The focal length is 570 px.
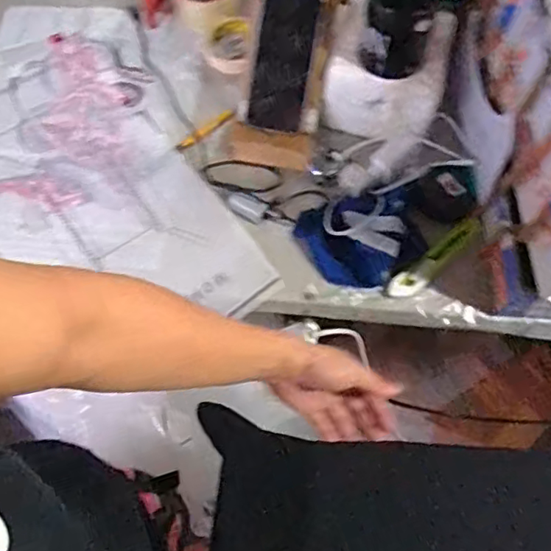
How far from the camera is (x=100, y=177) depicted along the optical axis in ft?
2.520

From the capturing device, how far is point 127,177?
767mm

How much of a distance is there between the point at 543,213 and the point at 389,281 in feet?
0.607

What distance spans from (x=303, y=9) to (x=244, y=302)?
0.374m

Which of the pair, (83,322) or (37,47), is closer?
(83,322)

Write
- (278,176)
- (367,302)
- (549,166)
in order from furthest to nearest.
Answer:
(278,176)
(367,302)
(549,166)

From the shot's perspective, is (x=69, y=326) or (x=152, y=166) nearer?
(x=69, y=326)

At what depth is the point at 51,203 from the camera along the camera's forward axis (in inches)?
29.77

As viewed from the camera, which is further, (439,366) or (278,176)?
(439,366)

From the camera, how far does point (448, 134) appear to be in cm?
74.0

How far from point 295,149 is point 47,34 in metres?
0.473

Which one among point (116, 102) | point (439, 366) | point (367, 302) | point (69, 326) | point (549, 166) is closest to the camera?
point (69, 326)

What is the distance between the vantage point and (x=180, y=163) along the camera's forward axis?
76.9cm

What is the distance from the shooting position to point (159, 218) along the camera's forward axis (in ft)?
2.424

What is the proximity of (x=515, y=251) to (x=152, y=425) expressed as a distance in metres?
0.533

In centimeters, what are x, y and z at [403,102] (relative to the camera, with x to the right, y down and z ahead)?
(16.3, -22.0, 72.7)

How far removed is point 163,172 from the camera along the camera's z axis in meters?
0.767

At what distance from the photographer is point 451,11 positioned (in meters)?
0.773

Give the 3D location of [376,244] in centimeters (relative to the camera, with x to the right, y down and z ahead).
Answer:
(12.1, -3.7, 68.1)

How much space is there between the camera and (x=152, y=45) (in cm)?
89.6

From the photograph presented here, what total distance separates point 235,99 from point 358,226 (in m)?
0.287

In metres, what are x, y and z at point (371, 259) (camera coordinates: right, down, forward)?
(0.117, -0.019, 0.691)

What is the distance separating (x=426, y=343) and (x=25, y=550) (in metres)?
1.291
